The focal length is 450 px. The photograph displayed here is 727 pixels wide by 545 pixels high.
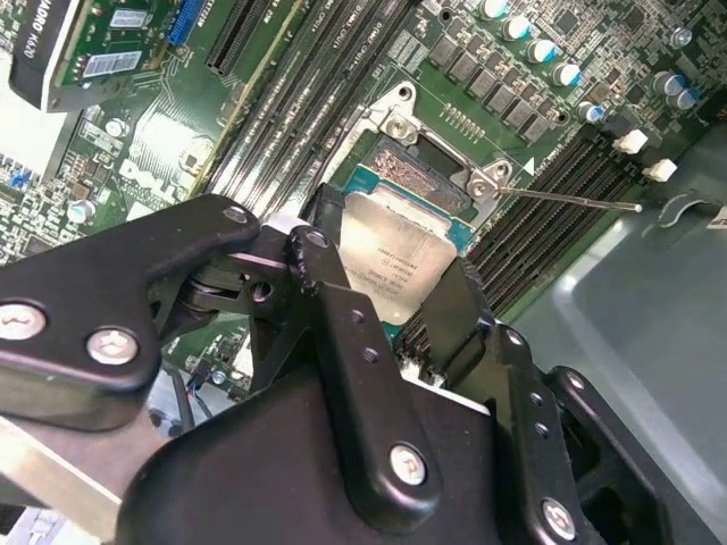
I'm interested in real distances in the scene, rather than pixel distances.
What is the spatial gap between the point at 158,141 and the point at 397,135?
0.105 meters

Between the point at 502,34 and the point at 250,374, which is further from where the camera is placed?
the point at 250,374

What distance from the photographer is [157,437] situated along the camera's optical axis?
0.206 ft

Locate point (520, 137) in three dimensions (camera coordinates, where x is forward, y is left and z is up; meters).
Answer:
(0.200, -0.071, 0.058)

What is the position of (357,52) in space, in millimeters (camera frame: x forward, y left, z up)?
(182, 2, 88)

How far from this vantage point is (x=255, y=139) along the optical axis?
0.641 feet

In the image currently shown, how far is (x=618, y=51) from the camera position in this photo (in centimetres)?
18.4

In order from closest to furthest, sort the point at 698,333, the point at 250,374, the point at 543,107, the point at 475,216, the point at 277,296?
the point at 277,296
the point at 698,333
the point at 543,107
the point at 475,216
the point at 250,374

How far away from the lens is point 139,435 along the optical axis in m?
0.062

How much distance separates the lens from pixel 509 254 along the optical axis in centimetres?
22.4

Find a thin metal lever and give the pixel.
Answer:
(568, 199)

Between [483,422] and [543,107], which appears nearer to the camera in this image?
[483,422]

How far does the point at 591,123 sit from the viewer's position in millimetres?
195

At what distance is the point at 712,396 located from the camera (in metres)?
0.145

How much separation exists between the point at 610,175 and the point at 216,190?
0.594 ft

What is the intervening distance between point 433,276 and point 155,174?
13.7 cm

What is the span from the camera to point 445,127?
197 mm

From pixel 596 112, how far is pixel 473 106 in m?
0.051
